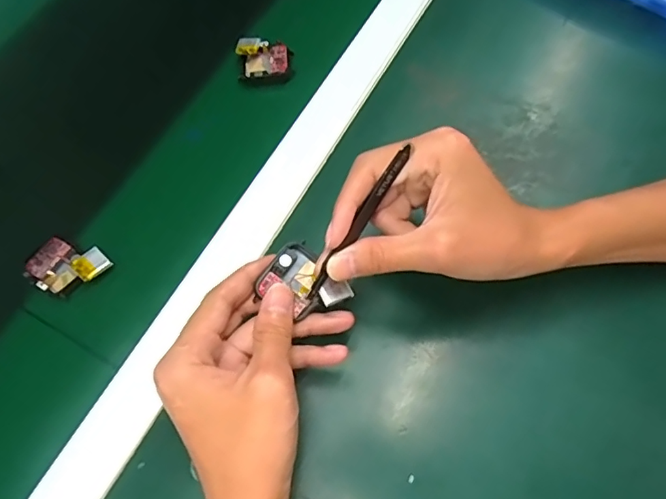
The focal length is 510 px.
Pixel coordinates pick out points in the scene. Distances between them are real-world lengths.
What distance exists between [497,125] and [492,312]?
16.2cm

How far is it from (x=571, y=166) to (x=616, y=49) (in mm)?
141

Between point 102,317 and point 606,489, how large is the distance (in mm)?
340

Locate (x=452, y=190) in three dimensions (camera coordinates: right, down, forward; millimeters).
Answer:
(65, -32, 280)

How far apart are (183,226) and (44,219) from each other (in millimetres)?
973

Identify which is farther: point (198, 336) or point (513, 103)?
point (513, 103)

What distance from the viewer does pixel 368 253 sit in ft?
0.949

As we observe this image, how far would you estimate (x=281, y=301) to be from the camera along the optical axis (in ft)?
0.974

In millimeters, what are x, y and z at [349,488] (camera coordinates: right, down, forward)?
(10, 142, 304)

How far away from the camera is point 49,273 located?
14.56 inches

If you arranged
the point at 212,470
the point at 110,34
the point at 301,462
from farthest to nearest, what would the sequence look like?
the point at 110,34 > the point at 301,462 > the point at 212,470

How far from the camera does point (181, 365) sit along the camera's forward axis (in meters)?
0.264

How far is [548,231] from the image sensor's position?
0.952ft

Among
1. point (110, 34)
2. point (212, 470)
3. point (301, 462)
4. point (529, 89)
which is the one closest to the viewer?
point (212, 470)

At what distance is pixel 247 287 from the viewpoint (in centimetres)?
30.6

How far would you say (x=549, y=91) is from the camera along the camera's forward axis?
1.381 ft

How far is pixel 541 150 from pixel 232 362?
279 mm

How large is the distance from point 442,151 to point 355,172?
4.9 centimetres

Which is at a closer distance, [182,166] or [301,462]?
[301,462]

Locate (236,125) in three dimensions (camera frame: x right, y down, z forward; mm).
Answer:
(-82, -106, 436)

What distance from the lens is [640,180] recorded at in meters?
0.386

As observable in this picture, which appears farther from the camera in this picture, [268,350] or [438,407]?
[438,407]

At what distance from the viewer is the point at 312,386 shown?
33.0cm
